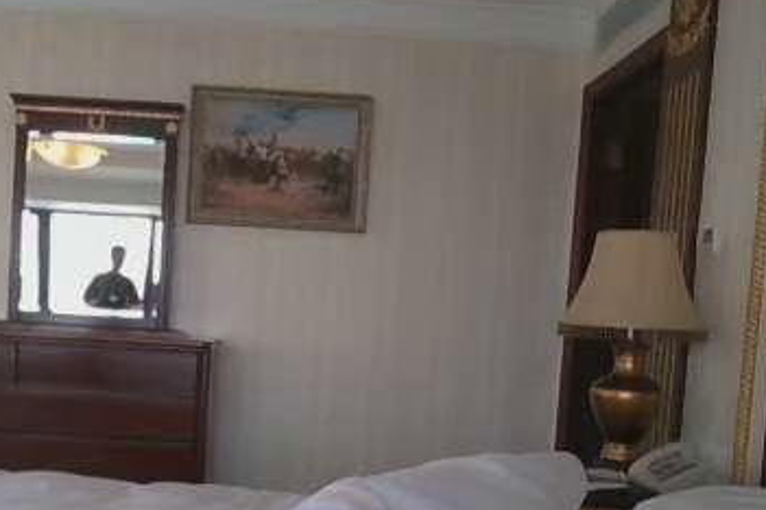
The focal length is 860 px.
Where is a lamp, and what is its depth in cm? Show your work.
Pixel: (633, 295)
Edge pixels: (602, 231), (656, 413)
Size in pixels = sqrt((656 - 602)**2 + (413 - 231)**2) = 190 px
Real size ~ 57.2 cm
Distance from the camera = focal length * real size / size in pixels = 860 * 57.2 / 190 = 258.9 cm
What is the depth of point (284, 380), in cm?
388.1
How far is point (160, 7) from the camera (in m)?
3.77
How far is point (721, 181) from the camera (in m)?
2.57
